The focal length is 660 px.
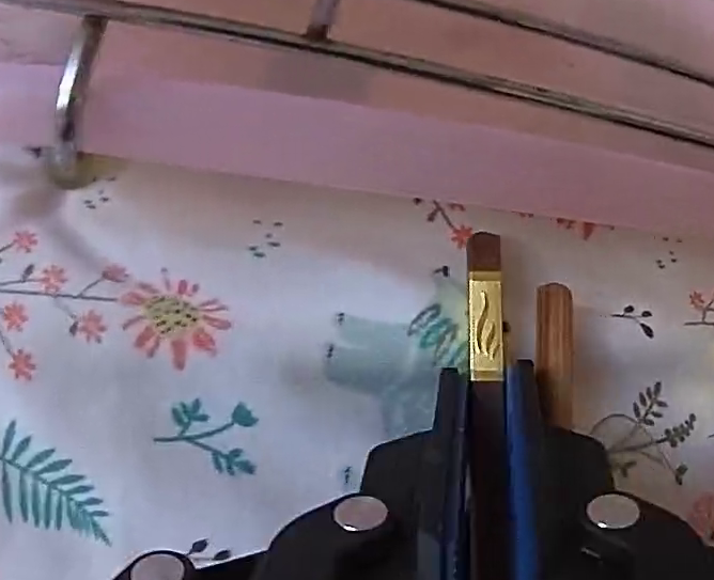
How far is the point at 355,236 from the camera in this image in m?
0.134

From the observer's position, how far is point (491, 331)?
0.412 feet

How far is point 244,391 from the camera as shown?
0.396 ft

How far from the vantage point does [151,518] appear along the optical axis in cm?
11.1

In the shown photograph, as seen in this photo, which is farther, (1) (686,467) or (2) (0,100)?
(1) (686,467)

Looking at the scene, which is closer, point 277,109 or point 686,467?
point 277,109

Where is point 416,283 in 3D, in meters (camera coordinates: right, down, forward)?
(0.012, -0.001, 0.134)

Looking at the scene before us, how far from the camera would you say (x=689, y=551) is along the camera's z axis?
0.227ft

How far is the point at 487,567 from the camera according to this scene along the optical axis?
109 mm

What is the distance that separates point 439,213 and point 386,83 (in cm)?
3.9

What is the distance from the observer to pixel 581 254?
0.473 feet

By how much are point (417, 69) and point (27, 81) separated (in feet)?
0.215

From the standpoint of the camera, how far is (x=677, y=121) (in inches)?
4.59

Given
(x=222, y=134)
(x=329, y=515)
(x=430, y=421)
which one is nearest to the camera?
(x=329, y=515)

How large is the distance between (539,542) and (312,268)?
0.232ft

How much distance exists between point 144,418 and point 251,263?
3.7 cm

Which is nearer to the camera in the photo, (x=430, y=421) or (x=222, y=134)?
(x=222, y=134)

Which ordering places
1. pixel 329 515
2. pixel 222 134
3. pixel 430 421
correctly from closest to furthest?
pixel 329 515 → pixel 222 134 → pixel 430 421

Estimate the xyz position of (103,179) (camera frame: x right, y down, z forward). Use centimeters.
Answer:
(-5.3, -2.1, 12.8)

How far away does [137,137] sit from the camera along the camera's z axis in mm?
103

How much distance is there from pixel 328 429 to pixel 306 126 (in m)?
0.055

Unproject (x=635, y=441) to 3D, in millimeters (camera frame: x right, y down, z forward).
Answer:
(61, 36, 136)

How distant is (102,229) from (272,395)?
4.7 cm
